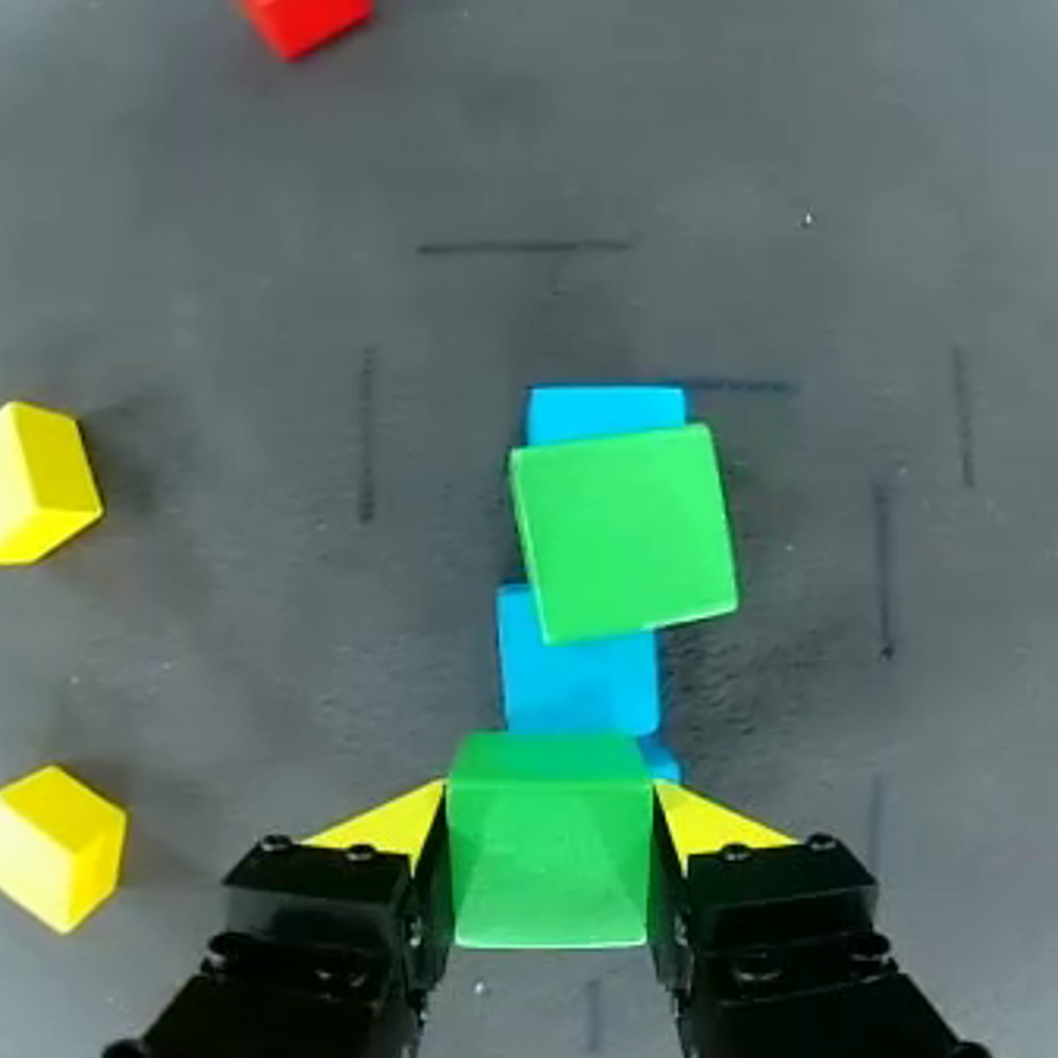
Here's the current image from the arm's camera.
how wide would u say the green cube at pixel [620, 510] is
Report lengths in m. Number only.
0.030
